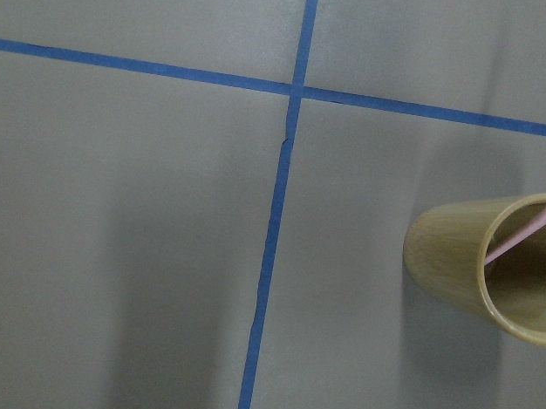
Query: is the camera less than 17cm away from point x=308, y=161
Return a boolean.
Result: False
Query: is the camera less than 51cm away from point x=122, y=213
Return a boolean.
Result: True
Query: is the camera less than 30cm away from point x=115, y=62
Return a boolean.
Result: False
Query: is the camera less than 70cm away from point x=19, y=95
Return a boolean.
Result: True
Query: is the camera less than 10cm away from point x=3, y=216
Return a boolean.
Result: False
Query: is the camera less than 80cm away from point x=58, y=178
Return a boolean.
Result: True
